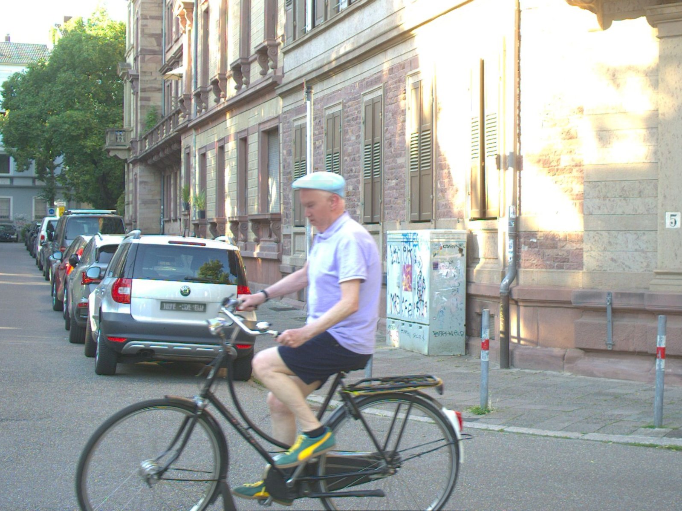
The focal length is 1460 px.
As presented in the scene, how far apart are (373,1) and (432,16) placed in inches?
159

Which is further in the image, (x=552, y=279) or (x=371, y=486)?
(x=552, y=279)

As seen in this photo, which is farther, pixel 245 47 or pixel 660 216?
pixel 245 47

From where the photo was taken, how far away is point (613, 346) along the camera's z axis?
16.1m

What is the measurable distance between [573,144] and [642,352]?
8.22ft

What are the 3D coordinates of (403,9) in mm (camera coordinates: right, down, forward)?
(981, -3836, 22903)

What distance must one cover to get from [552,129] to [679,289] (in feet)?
8.50

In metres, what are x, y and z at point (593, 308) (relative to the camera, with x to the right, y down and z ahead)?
(2.81, 0.58, 16.27)

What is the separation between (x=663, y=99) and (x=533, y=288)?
107 inches

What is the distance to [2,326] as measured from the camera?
23.8 meters

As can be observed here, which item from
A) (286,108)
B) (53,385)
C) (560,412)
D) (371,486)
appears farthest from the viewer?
(286,108)

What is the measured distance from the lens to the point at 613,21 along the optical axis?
52.7 ft

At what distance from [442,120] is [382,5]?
416 cm

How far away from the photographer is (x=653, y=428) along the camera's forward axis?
1253cm

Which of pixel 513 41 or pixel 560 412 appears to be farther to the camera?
pixel 513 41

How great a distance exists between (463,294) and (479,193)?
4.42 feet

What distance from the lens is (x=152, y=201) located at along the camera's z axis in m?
64.1

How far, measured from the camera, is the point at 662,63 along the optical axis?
51.2ft

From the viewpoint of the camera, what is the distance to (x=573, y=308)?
1668 cm

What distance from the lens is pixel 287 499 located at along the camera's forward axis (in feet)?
23.0

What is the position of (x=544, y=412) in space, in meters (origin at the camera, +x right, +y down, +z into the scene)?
(1.89, 1.45, 13.50)

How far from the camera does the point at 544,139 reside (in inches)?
667

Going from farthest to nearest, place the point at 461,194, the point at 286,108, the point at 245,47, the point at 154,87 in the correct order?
the point at 154,87 → the point at 245,47 → the point at 286,108 → the point at 461,194
